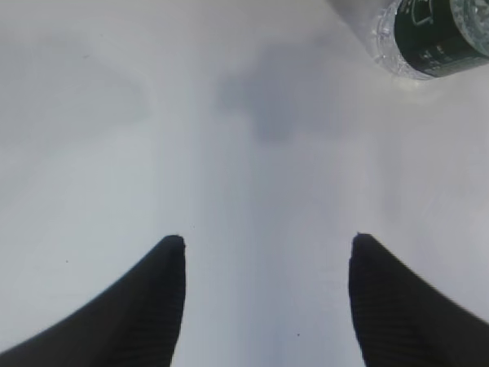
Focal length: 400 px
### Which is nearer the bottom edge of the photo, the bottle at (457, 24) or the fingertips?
the fingertips

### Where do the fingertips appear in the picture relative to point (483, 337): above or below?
above

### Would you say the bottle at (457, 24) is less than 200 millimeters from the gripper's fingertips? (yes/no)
yes

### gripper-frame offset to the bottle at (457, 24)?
right 87 millimeters, up 64 millimeters and forward 95 millimeters

